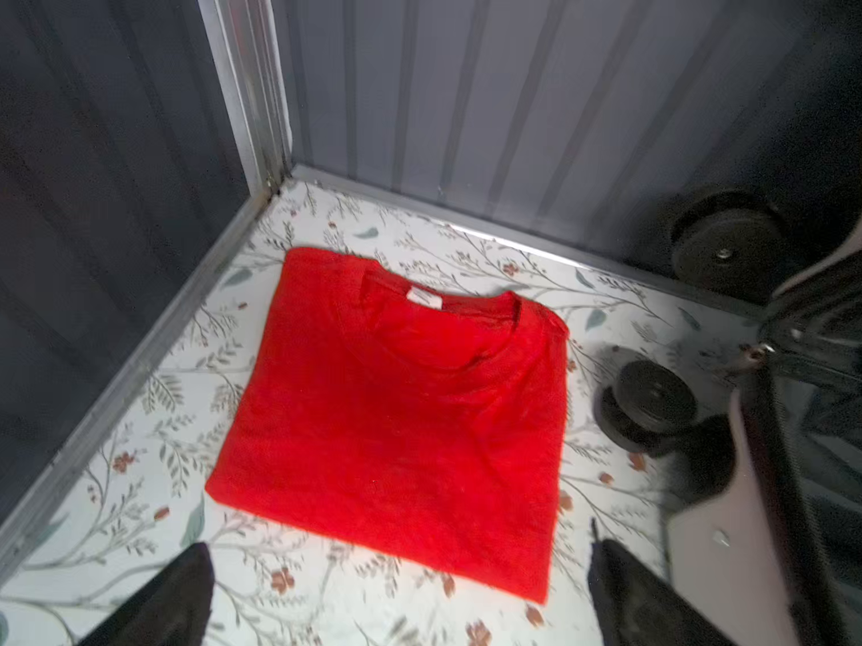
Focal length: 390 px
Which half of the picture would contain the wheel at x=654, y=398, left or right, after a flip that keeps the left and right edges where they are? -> right
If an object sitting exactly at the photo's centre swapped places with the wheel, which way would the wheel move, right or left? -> left
